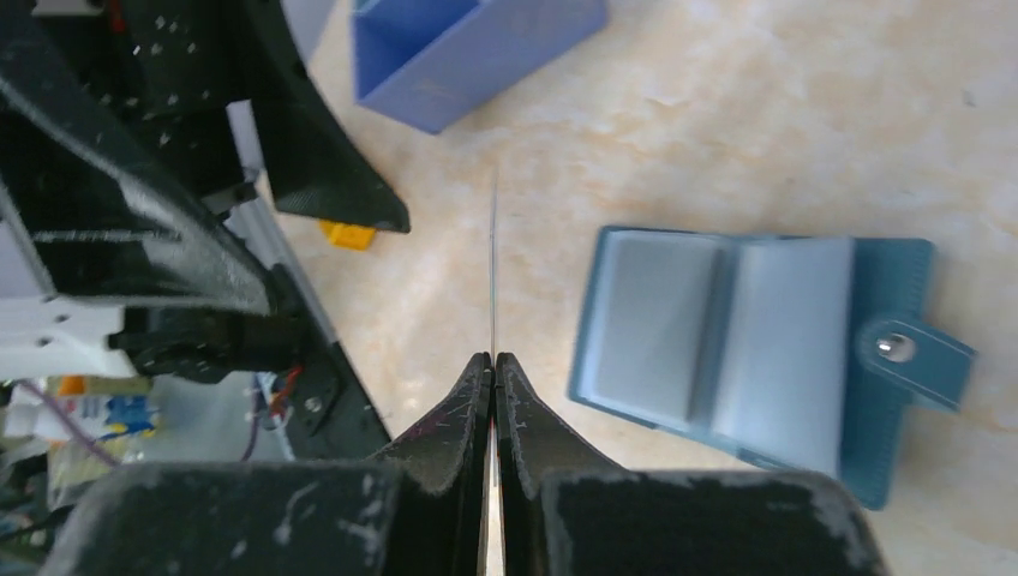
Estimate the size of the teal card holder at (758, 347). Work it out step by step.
Real span ≈ 16.9 cm
Edge pixels: (593, 264), (961, 397)
Span in the image = sqrt((961 - 593)^2 + (397 - 264)^2) = 391 px
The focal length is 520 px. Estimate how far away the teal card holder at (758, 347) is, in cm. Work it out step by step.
Depth = focal length * real span / span in the image = 520 * 16.9 / 391 = 22.5 cm
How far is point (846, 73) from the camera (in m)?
0.233
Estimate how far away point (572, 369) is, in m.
0.306
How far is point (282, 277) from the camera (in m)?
0.557
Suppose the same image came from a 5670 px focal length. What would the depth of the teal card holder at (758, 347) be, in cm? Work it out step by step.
Depth = focal length * real span / span in the image = 5670 * 16.9 / 391 = 245.1 cm
